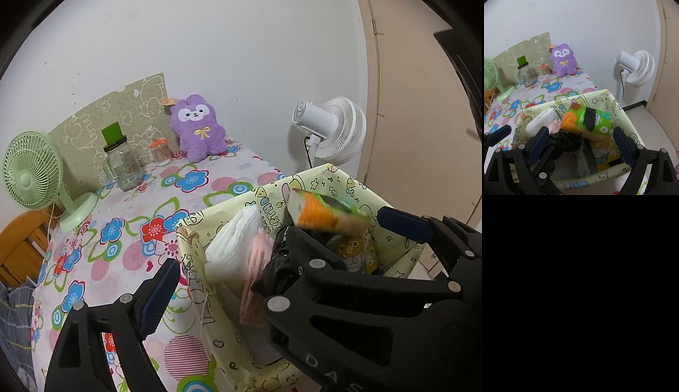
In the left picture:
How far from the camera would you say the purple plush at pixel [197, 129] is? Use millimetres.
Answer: Approximately 458 mm.
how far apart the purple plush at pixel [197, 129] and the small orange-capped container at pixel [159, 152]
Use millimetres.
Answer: Approximately 133 mm.
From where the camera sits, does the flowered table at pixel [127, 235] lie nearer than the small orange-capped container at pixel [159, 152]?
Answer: Yes.
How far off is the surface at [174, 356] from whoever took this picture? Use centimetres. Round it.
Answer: Approximately 15 cm.
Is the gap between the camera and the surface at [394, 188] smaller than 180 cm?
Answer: Yes.
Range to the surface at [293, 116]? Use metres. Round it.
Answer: Approximately 0.61 m.
